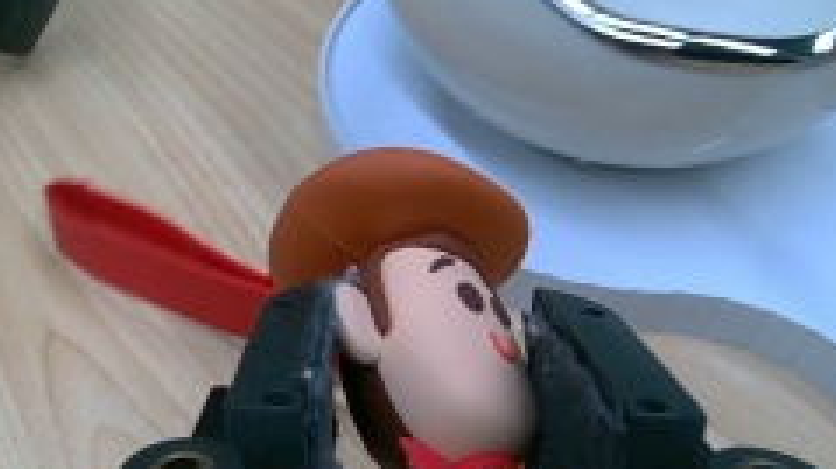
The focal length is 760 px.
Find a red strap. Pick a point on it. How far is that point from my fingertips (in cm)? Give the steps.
Where the fingertips would meet: pixel (429, 369), depth ≈ 11.2 cm
Red strap: pixel (141, 257), depth ≈ 18.2 cm
Forward = object depth - fingertip depth = 18.2 - 11.2 = 7.0 cm
Right of the fingertips ≈ -6.3 cm
Down from the fingertips ≈ -2.3 cm
Total distance = √(forward² + right² + down²) = √(7.0² + (-6.3)² + (-2.3)²) = 9.7 cm
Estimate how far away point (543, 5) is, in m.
0.14
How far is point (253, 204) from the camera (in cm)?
21.2
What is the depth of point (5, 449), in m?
0.17
